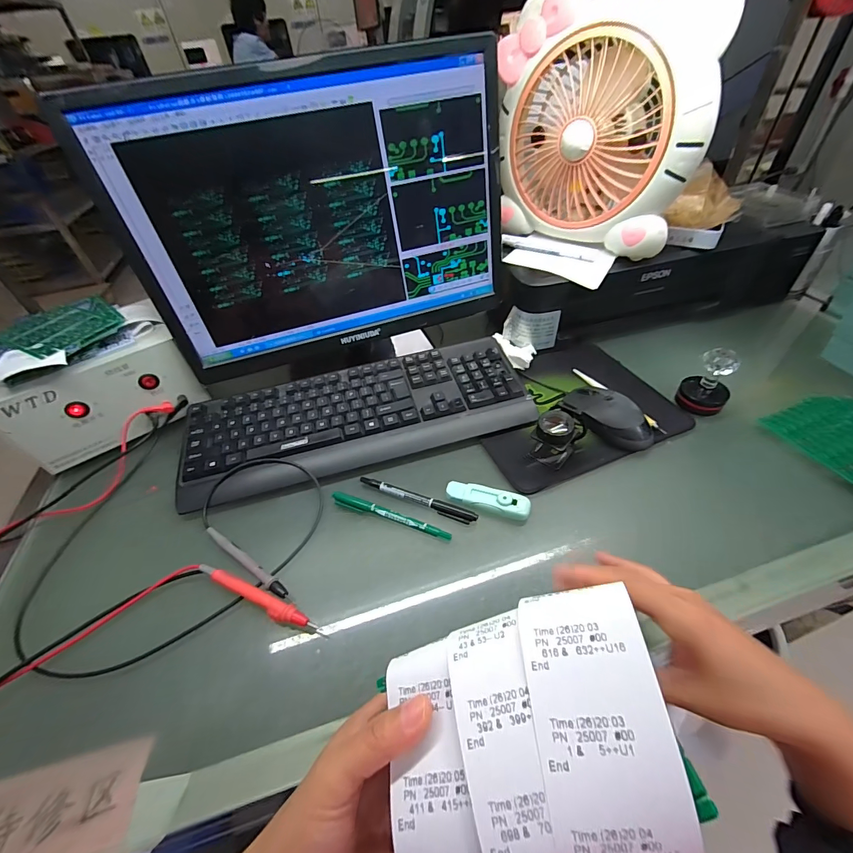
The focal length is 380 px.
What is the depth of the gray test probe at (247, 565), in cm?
37.9
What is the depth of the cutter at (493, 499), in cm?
40.3
